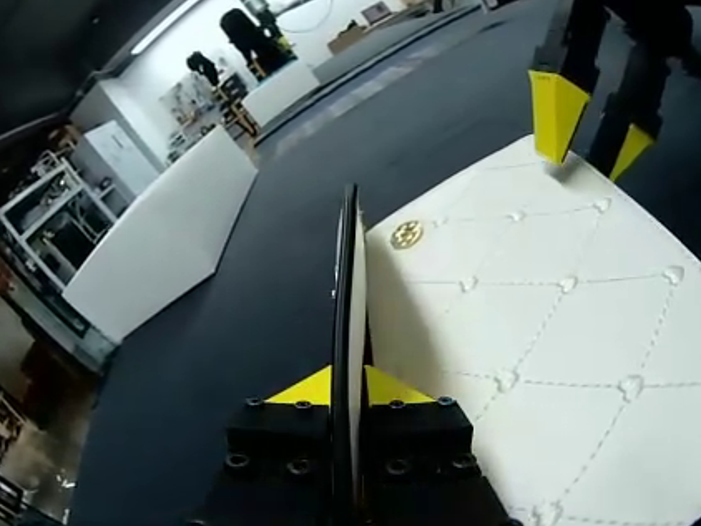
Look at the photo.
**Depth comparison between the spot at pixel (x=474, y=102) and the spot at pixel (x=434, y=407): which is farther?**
The spot at pixel (x=474, y=102)

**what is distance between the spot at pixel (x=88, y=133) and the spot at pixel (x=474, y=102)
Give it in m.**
4.933 m

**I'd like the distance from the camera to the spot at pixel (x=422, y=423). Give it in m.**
0.076 m

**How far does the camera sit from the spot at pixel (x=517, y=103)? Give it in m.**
0.328 m

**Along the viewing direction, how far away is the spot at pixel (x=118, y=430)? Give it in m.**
0.326 m

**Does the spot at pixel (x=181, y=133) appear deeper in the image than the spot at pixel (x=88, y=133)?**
Yes

